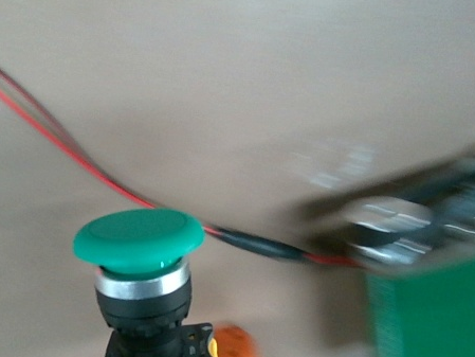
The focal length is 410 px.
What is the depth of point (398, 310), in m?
0.195
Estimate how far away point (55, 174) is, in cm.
22.4
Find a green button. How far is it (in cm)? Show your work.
Location: (135, 242)
Edge pixels: (74, 241), (202, 241)
Apparent span = 202 - 74 = 128 px
True span ~ 3.9 cm
Depth = focal length * true span / apparent span = 410 * 3.9 / 128 = 12.5 cm
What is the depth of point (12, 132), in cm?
21.4
